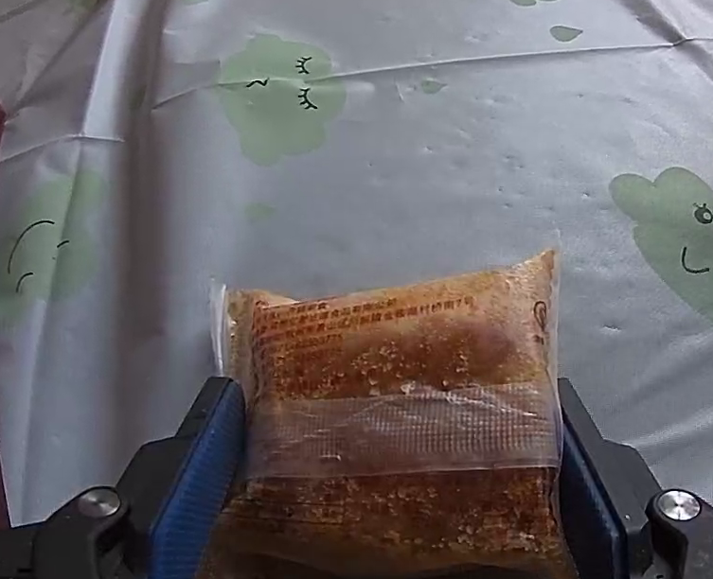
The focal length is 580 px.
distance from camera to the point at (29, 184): 0.19 meters
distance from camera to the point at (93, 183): 0.19 meters
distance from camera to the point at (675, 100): 0.17 meters
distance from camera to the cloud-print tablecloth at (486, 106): 0.18 meters
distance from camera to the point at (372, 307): 0.12 meters
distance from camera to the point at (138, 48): 0.22 meters
